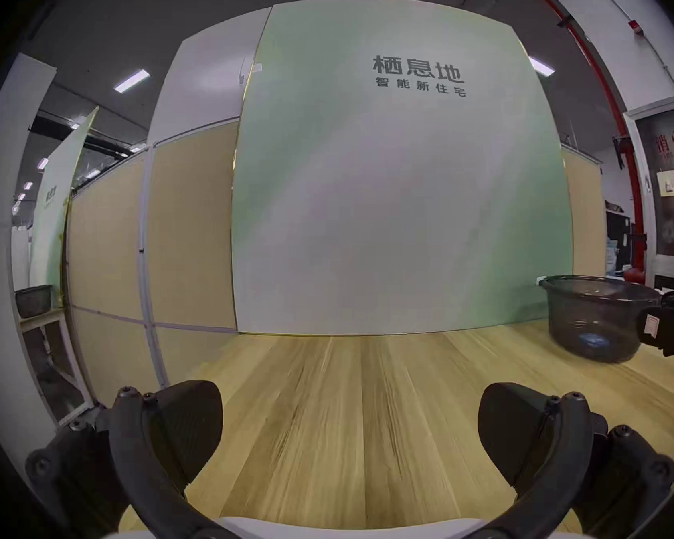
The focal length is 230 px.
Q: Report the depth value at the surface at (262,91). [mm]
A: 561mm
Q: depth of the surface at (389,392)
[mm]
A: 339mm
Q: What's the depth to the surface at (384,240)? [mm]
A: 573mm
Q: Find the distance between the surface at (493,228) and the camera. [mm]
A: 546mm
